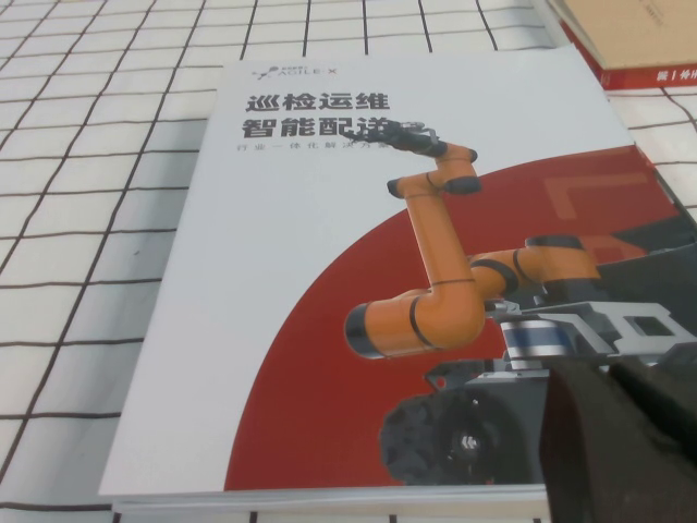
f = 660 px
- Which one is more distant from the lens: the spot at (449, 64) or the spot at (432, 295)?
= spot at (449, 64)
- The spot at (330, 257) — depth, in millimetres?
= 265
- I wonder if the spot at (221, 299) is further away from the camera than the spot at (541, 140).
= no
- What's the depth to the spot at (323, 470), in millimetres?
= 205
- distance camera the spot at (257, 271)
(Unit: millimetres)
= 264
